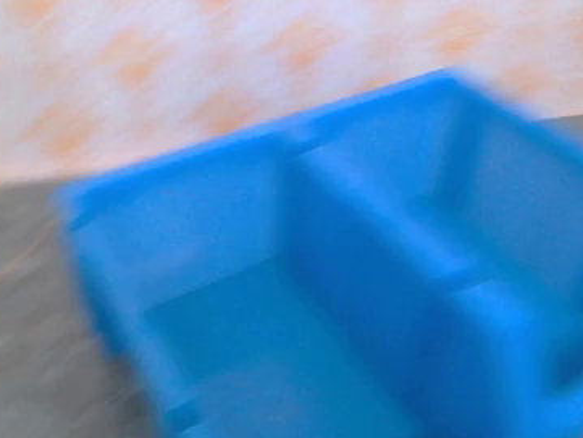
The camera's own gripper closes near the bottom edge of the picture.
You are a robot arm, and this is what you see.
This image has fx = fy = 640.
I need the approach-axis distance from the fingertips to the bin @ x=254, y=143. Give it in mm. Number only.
309
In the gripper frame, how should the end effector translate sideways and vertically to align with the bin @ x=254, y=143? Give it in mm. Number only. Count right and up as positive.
(-21, -74)
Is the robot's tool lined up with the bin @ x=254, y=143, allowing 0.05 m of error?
no
